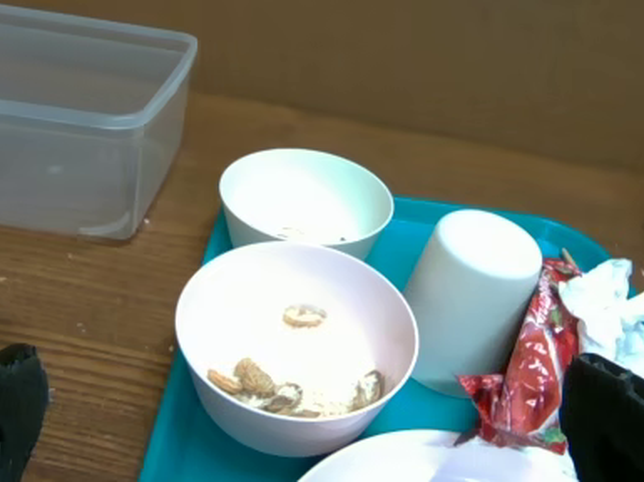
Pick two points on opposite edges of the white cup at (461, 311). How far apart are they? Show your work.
Physical size ≈ 10.2 cm
Opposite edges: (432, 389), (497, 216)
Size in the image = √((497 − 432)² + (389 − 216)²) = 185 px
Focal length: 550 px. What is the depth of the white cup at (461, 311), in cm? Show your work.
Depth = focal length × physical size / size in the image = 550 × 10.2 / 185 = 30.3 cm
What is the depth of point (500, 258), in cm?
27.6
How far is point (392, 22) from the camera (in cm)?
56.1
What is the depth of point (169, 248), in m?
0.377
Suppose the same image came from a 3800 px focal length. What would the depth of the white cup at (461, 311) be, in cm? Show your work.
Depth = focal length × physical size / size in the image = 3800 × 10.2 / 185 = 209.5 cm
